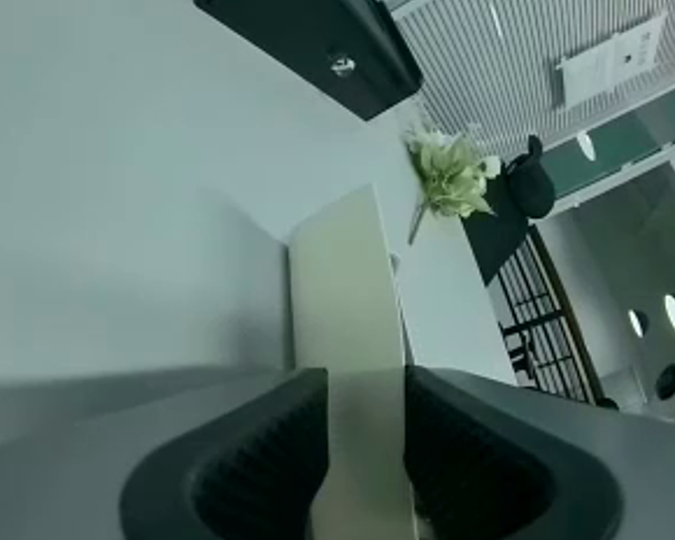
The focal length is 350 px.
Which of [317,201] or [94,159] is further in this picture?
[317,201]

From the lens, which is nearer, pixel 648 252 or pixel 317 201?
pixel 317 201

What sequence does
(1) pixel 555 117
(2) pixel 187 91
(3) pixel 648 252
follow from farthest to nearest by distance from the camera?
(3) pixel 648 252, (1) pixel 555 117, (2) pixel 187 91

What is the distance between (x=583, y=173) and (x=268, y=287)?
2652 mm

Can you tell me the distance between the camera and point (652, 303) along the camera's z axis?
254.7 cm

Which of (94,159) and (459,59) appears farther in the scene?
(459,59)

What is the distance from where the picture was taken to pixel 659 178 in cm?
240.7

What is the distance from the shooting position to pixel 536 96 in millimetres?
1193

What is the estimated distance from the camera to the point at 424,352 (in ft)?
0.928

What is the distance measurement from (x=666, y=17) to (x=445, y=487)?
1773 millimetres

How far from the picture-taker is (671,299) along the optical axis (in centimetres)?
242.5

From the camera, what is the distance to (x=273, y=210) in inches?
7.12

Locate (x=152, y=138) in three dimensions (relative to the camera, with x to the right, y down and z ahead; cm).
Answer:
(-7.5, -5.0, 12.7)

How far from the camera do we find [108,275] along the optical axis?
101mm

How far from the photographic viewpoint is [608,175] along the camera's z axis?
84.60 inches

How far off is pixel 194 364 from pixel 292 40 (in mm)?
220

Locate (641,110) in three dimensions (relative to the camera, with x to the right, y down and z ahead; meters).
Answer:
(1.762, -0.850, 1.476)

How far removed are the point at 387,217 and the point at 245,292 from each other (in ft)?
0.658

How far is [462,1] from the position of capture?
755 mm

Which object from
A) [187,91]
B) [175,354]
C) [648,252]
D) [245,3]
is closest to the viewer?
[175,354]

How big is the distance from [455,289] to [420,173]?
0.637 feet

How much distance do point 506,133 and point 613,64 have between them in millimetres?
559

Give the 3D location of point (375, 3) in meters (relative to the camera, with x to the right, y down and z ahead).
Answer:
(0.042, -0.315, 0.341)
